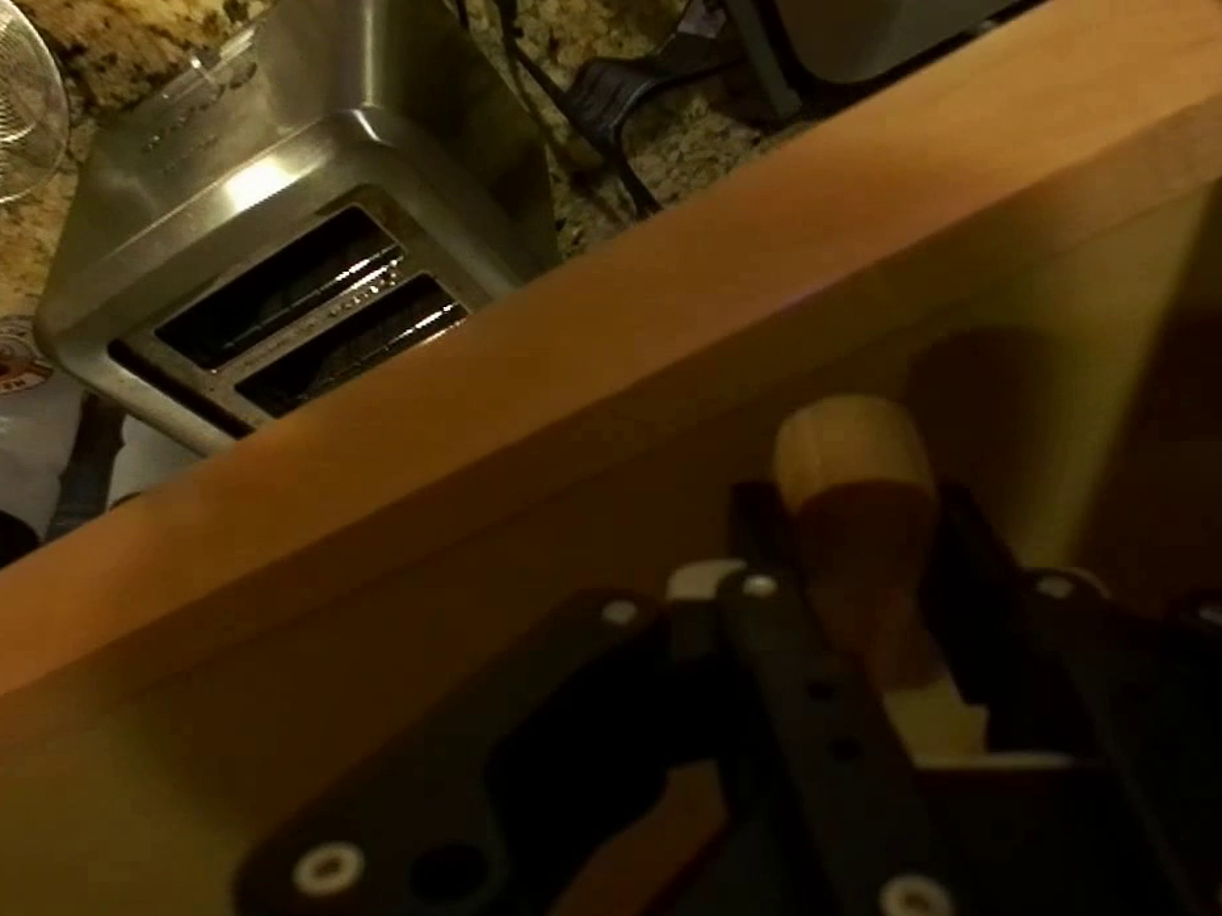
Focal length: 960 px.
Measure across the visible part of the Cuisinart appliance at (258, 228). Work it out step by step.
True size ≈ 30.8 cm
Edge pixels: (51, 354), (502, 80)
Size in pixels = √((502 - 51)² + (354 - 80)²) = 528 px
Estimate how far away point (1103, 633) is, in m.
0.117
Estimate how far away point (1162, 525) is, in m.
0.228
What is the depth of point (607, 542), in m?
0.202
